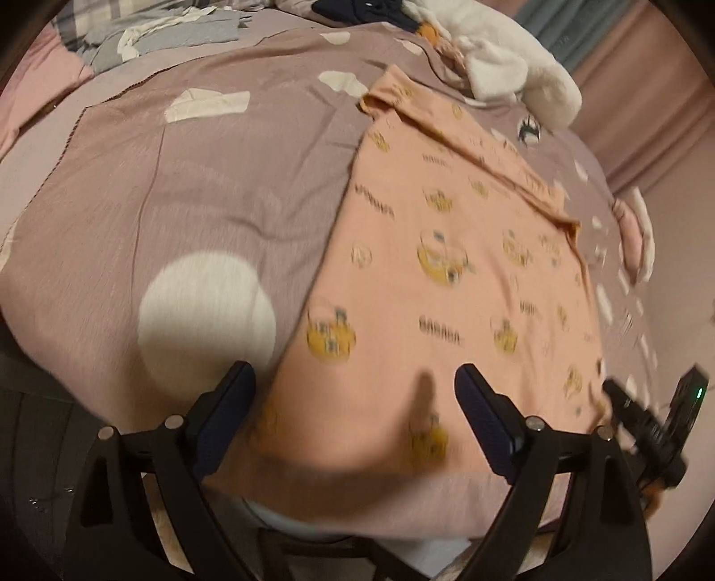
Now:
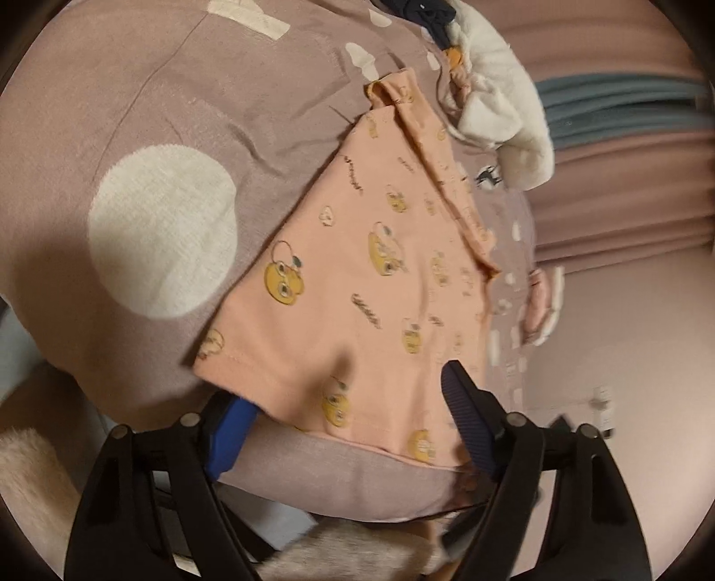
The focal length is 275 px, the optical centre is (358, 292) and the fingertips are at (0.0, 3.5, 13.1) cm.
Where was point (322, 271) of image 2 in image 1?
[372, 311]
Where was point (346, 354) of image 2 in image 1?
[428, 385]
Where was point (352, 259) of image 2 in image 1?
[405, 285]
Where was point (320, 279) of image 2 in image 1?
[372, 320]
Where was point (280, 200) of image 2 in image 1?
[307, 260]
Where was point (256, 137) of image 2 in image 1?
[260, 214]
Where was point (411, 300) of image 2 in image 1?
[491, 297]
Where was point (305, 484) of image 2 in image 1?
[422, 522]
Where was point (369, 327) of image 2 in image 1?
[448, 346]
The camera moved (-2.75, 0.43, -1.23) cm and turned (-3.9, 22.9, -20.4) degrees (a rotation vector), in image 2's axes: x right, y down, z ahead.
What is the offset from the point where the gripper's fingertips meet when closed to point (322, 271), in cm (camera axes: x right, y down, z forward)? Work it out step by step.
Same point in image 1: (372, 311)
Lens distortion: small
Without the rotation = (372, 311) rotated by (3.9, -22.9, 20.4) degrees = (256, 276)
Shift in x = 256 - 322 = -66 px
Pixels from centre = 256 - 358 = -102 px
Depth = (focal length * move right - pixels from centre * move ahead) / shift = (275 * (-2.75) - (-102) * (-1.23)) / (-66) = (-756.25 - 125.46) / (-66) = -881.71 / (-66) = 13.4 cm
Right of the camera = (x - centre x) * depth / focal length = (322 - 358) * 13.4 / 275 = -1.8 cm
Down from the camera = (y - centre y) * depth / focal length = (271 - 292) * 13.4 / 275 = -1.0 cm
From the fingertips = (right, down, depth) - fingertips = (-1.8, -1.0, 13.4) - (0.0, 3.5, 13.1) = (-1.8, -4.5, 0.3) cm
Between the fingers? no
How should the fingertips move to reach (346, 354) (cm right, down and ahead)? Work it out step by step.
Same point in image 1: (428, 385)
Lens distortion: small
Without the rotation = (428, 385) rotated by (3.9, -22.9, 20.4) degrees = (285, 364)
Shift in x = 285 - 346 = -61 px
Pixels from centre = 285 - 358 = -73 px
Depth = (focal length * move right - pixels from centre * move ahead) / shift = (275 * (-2.75) - (-73) * (-1.23)) / (-61) = (-756.25 - 89.79) / (-61) = -846.04 / (-61) = 13.9 cm
Right of the camera = (x - centre x) * depth / focal length = (346 - 358) * 13.9 / 275 = -0.6 cm
Down from the camera = (y - centre y) * depth / focal length = (354 - 292) * 13.9 / 275 = 3.1 cm
From the fingertips = (right, down, depth) - fingertips = (-0.6, 3.1, 13.9) - (0.0, 3.5, 13.1) = (-0.6, -0.4, 0.8) cm
Between the fingers? maybe
